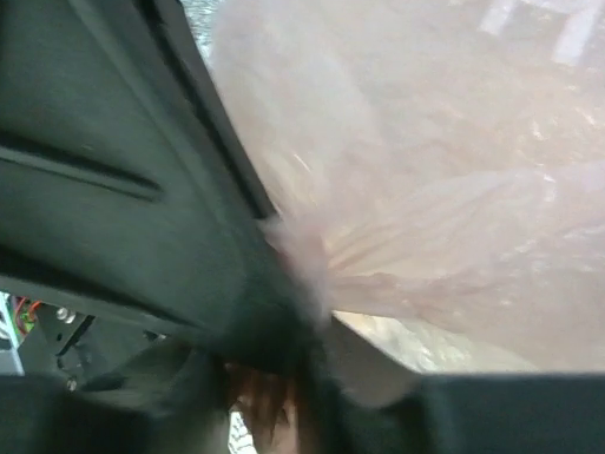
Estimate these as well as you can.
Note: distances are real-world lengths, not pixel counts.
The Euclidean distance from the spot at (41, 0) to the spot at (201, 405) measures 7.3 cm.
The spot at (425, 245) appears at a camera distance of 25.5 cm.
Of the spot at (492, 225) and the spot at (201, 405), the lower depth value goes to the spot at (201, 405).
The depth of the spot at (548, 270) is 22.2 cm.
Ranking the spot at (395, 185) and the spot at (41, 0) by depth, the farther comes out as the spot at (395, 185).
